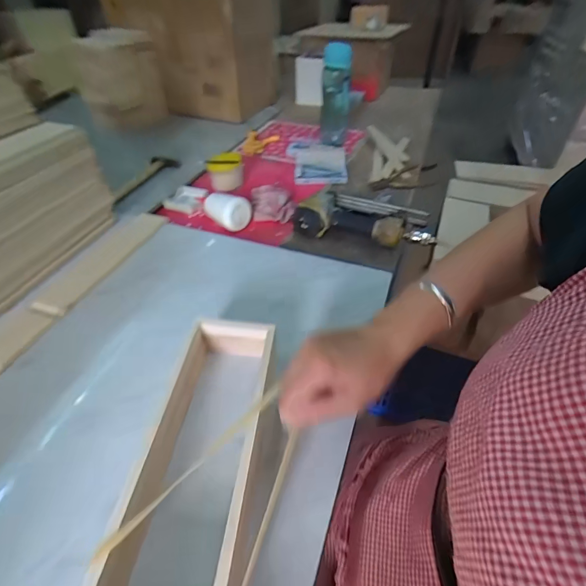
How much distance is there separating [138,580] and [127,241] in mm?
561

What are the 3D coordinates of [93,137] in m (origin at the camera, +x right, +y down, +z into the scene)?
(-0.622, -0.487, 1.058)

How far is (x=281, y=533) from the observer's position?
0.309m

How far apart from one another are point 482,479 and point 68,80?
1.486 m

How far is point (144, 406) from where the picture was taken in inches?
15.53

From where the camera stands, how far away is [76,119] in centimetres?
105.8

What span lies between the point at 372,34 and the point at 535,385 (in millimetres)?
1397

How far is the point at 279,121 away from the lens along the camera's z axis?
1.122 meters

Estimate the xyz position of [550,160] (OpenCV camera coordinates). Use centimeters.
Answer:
(128.5, -66.3, 168.7)

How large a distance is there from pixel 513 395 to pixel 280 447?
0.234 metres

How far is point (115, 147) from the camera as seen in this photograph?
106.3 centimetres

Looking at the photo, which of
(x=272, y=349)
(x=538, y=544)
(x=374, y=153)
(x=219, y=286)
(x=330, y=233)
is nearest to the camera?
(x=538, y=544)

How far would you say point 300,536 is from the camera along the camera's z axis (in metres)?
0.309

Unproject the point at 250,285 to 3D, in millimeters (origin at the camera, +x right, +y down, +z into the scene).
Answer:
(-68, -11, 546)

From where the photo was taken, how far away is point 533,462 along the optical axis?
154 mm

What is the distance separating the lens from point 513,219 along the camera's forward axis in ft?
1.126

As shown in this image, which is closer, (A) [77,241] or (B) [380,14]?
(A) [77,241]

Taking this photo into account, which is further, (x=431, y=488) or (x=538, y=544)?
(x=431, y=488)

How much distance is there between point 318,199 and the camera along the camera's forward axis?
650 mm

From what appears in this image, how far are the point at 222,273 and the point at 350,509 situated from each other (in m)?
0.379

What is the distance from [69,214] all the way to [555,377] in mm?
678

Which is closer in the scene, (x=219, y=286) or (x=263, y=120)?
(x=219, y=286)

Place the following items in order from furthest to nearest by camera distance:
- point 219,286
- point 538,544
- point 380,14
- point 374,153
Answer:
point 380,14, point 374,153, point 219,286, point 538,544
